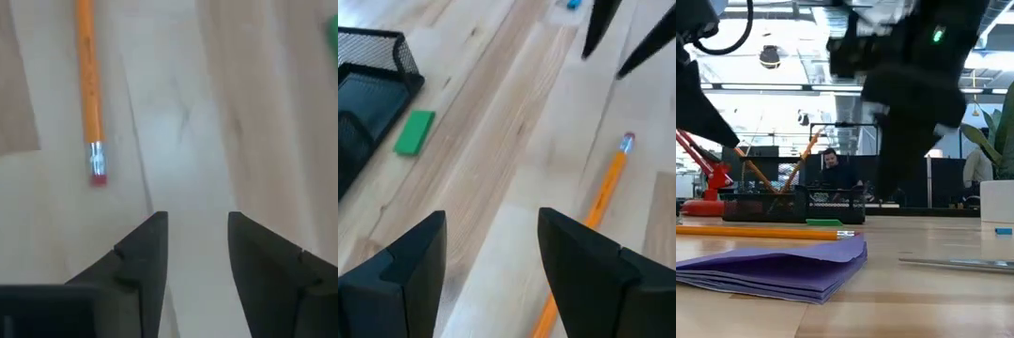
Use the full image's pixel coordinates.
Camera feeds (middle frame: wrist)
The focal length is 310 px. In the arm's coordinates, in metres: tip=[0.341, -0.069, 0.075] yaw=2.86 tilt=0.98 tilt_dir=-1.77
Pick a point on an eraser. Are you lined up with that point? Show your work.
Eraser: pixel (414, 132)
Spot straight below the gripper: (504, 288)
Gap right in the image ≈ -0.063 m
Gap up in the image ≈ 0.124 m
Image right, in the arm's axes = (cos(yaw), sin(yaw)) = (cos(2.86), sin(2.86)) = (-0.961, 0.278)
Image up, in the arm's axes = (-sin(yaw), cos(yaw)) = (-0.278, -0.961)
Move = gap right × image right + gap up × image up = -0.063 × (-0.961, 0.278) + 0.124 × (-0.278, -0.961) = (0.026, -0.137) m
Target = tip + move = (0.341, -0.069) + (0.026, -0.137) = (0.367, -0.206) m
Distance to move = √(0.026² + (-0.137)²) = 0.139 m
Lined up (within 0.02 m)? 0.139 ≥ 0.02, so no
